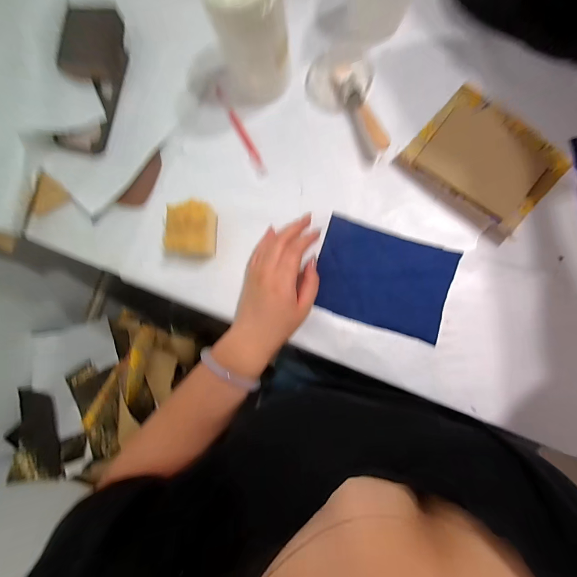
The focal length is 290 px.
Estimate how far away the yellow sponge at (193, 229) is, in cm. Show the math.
Edges: (190, 199), (190, 258)
Real size across the view: about 7.9 cm
Size in pixels = 258 - 199 = 59 px
Distance = focal length * real size / size in pixels = 290 * 7.9 / 59 = 38.8 cm
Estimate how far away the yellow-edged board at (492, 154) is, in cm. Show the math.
Edges: (430, 119), (536, 205)
Real size across the view: about 17.3 cm
Size in pixels = sqrt((536 - 430)^2 + (205 - 119)^2) = 136 px
Distance = focal length * real size / size in pixels = 290 * 17.3 / 136 = 36.9 cm
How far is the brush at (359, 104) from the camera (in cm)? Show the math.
Edges: (336, 67), (382, 153)
Real size across the view: about 12.9 cm
Size in pixels = sqrt((382 - 336)^2 + (153 - 67)^2) = 98 px
Distance = focal length * real size / size in pixels = 290 * 12.9 / 98 = 38.2 cm
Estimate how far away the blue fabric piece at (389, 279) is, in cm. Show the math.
Edges: (317, 258), (446, 298)
Real size across the view: about 17.8 cm
Size in pixels = sqrt((446 - 317)^2 + (298 - 258)^2) = 135 px
Distance = focal length * real size / size in pixels = 290 * 17.8 / 135 = 38.2 cm
